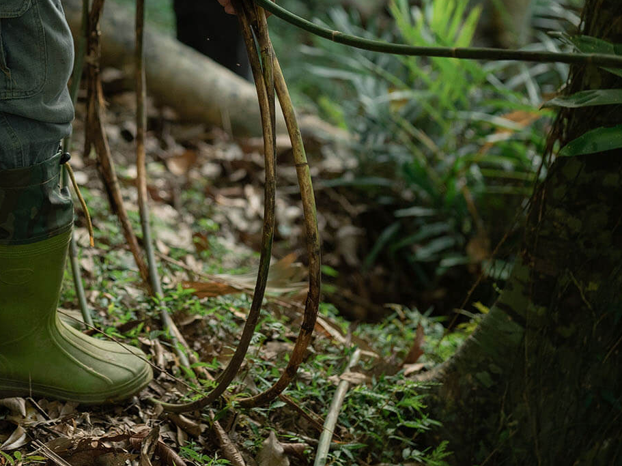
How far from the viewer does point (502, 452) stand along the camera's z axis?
1796mm

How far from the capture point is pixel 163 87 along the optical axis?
3.37 m

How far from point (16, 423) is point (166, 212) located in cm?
121

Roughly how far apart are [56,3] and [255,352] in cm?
88

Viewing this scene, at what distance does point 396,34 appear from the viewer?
4437 mm

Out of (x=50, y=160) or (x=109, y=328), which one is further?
(x=109, y=328)

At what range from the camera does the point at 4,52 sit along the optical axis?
1.45 m

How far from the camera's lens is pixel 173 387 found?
189 cm

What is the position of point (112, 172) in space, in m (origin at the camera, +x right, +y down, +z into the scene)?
(-0.46, -0.14, 2.05)

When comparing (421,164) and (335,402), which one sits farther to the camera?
(421,164)

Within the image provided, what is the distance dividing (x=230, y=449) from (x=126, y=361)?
0.29 m

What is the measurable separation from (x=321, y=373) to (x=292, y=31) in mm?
3951

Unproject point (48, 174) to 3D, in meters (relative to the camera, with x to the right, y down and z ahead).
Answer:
(-0.47, -0.11, 1.60)

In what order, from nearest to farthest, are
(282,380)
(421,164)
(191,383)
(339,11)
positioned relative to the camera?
(282,380) < (191,383) < (421,164) < (339,11)

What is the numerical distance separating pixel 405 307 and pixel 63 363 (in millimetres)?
1402

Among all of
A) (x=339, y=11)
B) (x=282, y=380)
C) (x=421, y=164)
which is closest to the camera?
(x=282, y=380)

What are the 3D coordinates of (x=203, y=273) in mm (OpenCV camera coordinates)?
(-285, 105, 2356)

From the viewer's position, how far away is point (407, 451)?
181 centimetres

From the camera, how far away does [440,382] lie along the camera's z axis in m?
1.88

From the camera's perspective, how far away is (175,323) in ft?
6.92

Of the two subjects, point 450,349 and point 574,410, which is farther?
point 450,349

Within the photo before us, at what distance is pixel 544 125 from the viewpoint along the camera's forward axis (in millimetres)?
2871

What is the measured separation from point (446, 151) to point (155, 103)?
3.88 ft
